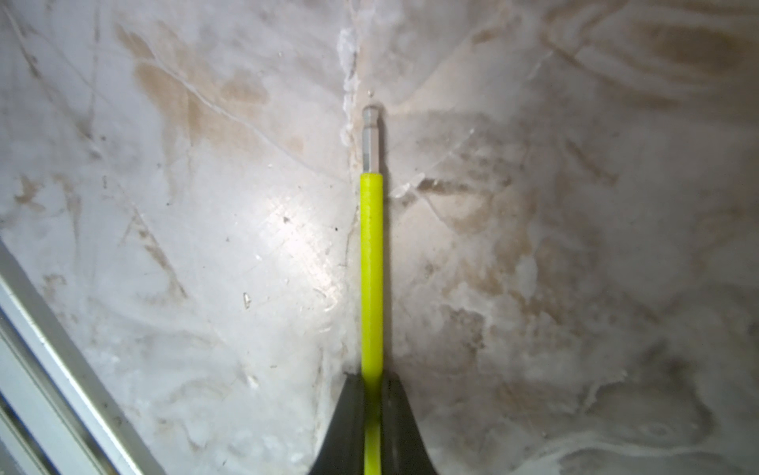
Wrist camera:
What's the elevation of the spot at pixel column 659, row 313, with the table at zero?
About 0.0 inches.
